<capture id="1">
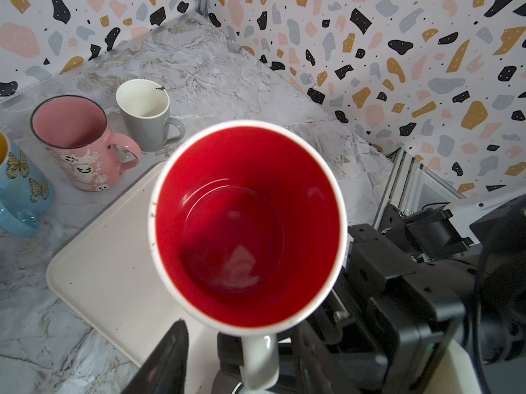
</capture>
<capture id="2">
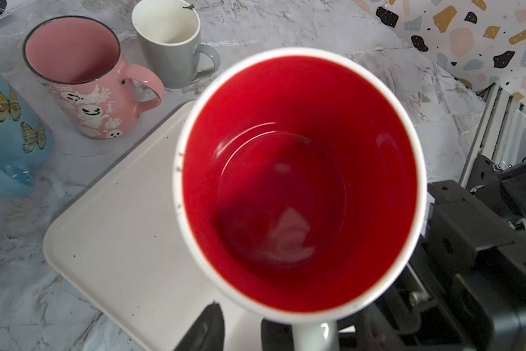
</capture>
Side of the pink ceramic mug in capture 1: left.
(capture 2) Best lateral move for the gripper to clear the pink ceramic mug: right.
